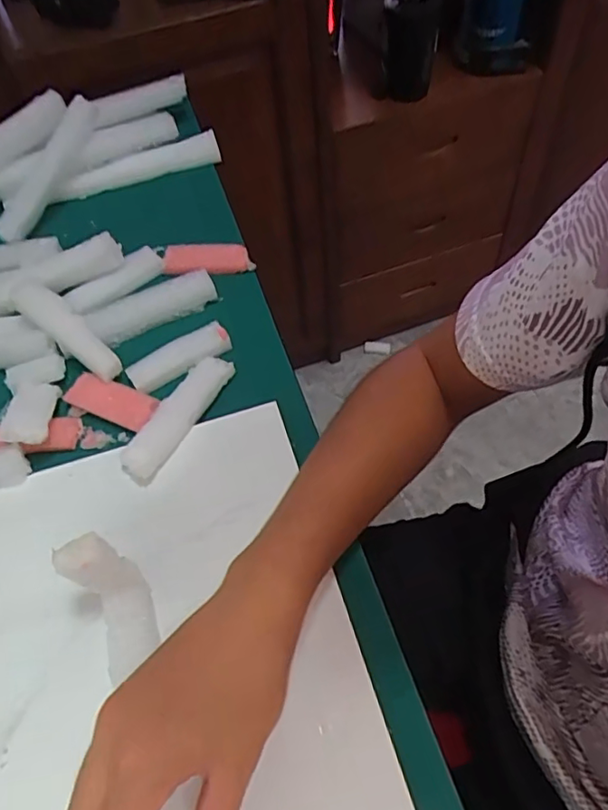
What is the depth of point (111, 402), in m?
0.47
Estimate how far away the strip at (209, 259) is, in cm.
55.8
